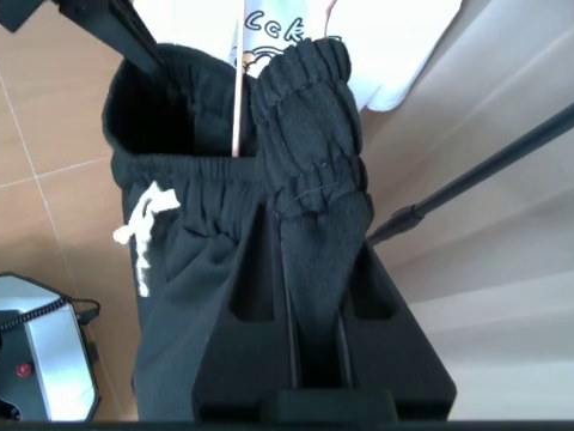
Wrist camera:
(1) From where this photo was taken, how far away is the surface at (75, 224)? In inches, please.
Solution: 47.9
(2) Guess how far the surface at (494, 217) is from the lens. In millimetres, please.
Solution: 833
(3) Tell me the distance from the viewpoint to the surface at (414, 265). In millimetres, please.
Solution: 1134
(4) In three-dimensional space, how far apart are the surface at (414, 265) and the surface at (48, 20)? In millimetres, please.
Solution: 1622
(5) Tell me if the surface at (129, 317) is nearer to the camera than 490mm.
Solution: no
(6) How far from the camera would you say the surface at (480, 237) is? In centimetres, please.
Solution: 89.0
